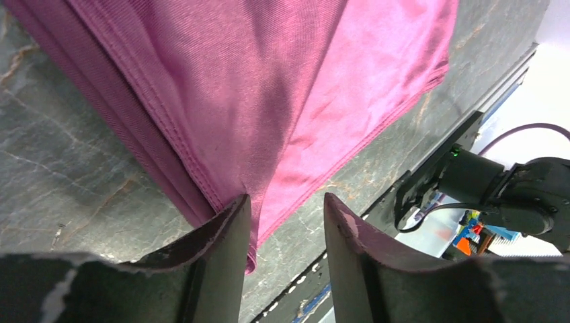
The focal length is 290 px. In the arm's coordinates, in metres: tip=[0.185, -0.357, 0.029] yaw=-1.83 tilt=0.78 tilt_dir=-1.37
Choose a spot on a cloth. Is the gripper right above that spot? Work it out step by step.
Cloth: pixel (244, 90)
Where the gripper would land: (269, 186)
Error right in the image: about -0.011 m
Error up in the image: about 0.056 m
Image right, in the arm's axes = (cos(yaw), sin(yaw)) = (cos(-1.83), sin(-1.83)) = (-0.256, -0.967)
Image up, in the arm's axes = (-sin(yaw), cos(yaw)) = (0.967, -0.256)
Move = error right * image right + error up * image up = -0.011 * (-0.256, -0.967) + 0.056 * (0.967, -0.256) = (0.057, -0.004) m
Target = tip + move = (0.185, -0.357) + (0.057, -0.004) = (0.242, -0.361) m
Length of the move = sqrt(0.057^2 + (-0.004)^2) = 0.057 m
Lined up (within 0.02 m)? 0.057 >= 0.02, so no
